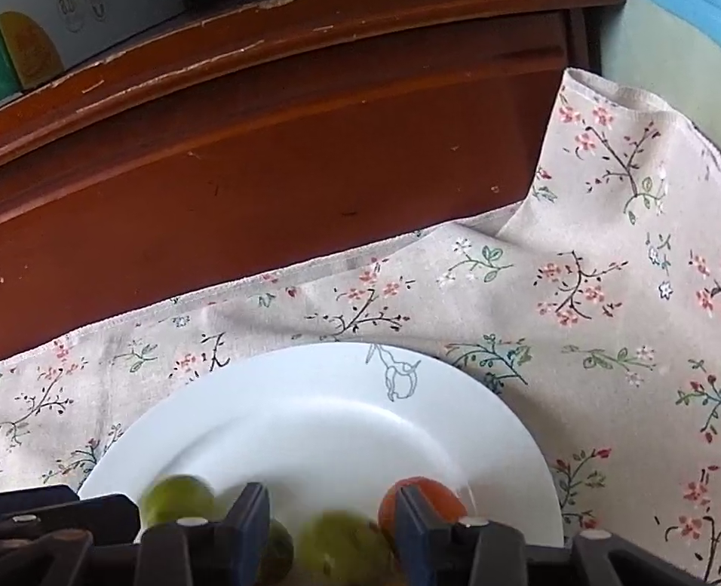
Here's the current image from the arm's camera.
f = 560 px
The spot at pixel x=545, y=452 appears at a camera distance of 21.2 cm.
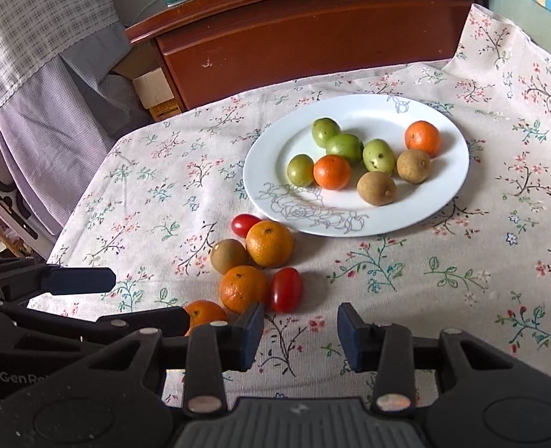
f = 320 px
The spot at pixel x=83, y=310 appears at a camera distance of 25.5 cm.
